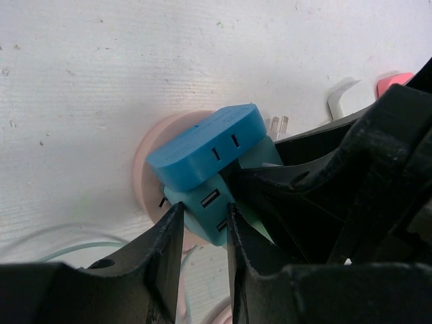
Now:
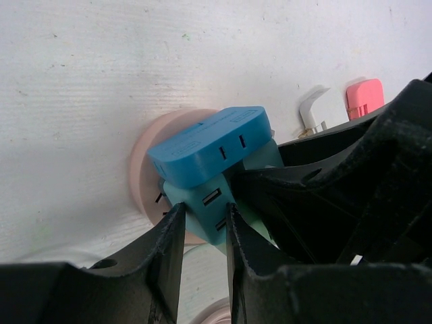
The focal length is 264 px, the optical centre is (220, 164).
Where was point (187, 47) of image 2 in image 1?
[221, 35]
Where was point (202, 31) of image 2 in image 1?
[235, 19]
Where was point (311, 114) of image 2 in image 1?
[339, 106]
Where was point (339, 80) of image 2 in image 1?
[370, 73]
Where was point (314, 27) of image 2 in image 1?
[347, 18]
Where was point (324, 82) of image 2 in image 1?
[354, 75]
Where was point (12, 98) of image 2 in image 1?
[62, 77]
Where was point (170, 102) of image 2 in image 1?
[202, 88]
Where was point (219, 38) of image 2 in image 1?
[252, 26]
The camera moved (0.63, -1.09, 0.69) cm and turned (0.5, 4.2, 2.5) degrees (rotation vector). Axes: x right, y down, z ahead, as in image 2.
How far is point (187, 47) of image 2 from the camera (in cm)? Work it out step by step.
Match in image 1: (221, 35)
Lens distortion: small
With the camera's turn undone = (221, 35) rotated by (-0.5, -4.2, -2.5) degrees = (196, 38)
Disparity in x = 196 − 187 = 9 px, too small to triangulate
Depth ≈ 20.4 cm
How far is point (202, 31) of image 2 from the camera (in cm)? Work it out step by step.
Match in image 1: (235, 19)
Lens distortion: small
With the camera's turn undone = (235, 19) rotated by (-0.5, -4.2, -2.5) degrees = (209, 22)
Disparity in y = 22 − 31 = -9 px, too small to triangulate
Depth ≈ 20.9 cm
